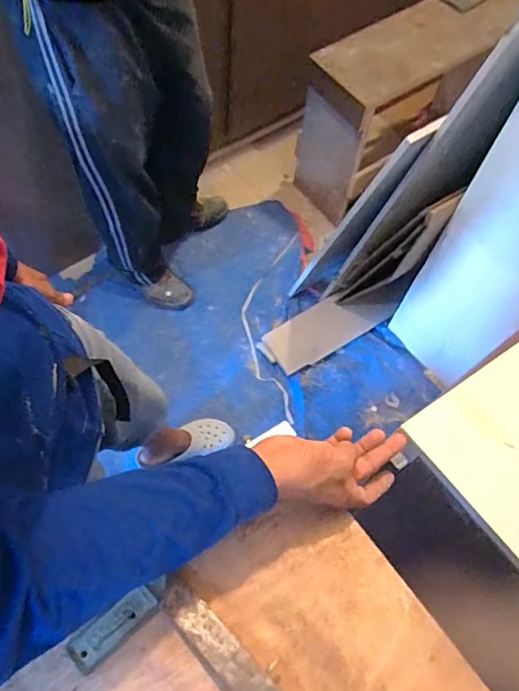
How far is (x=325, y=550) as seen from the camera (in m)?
0.479

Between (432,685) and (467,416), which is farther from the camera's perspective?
(467,416)

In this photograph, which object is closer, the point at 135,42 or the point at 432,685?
the point at 432,685

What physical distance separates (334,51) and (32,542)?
1563 millimetres

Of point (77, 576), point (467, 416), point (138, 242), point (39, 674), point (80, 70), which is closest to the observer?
point (77, 576)

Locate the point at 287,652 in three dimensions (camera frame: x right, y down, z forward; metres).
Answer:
(0.024, 0.290, 0.423)

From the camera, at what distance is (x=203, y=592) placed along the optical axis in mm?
443

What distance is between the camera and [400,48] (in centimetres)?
159.5

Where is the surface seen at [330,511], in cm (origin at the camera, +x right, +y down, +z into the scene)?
(6.8, 17.8, 50.2)

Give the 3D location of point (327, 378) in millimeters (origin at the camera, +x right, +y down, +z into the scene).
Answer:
(186, 132, 1552)

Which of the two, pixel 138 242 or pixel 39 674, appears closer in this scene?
pixel 39 674

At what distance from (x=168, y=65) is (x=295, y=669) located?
1110mm

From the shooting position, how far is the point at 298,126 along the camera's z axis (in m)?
1.867

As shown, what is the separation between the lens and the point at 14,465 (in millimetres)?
397

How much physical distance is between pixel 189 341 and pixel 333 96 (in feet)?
2.571

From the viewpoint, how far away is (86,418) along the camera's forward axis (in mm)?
578

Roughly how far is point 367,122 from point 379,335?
0.578 m

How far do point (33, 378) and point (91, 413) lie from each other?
0.159 m

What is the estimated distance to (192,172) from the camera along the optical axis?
1.504m

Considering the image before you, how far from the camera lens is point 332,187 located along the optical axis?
1808mm

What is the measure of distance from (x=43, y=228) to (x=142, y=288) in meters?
0.444

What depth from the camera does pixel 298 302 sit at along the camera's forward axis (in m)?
1.640

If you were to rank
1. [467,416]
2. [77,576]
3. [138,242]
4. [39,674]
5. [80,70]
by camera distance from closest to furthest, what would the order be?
[77,576] → [39,674] → [467,416] → [80,70] → [138,242]
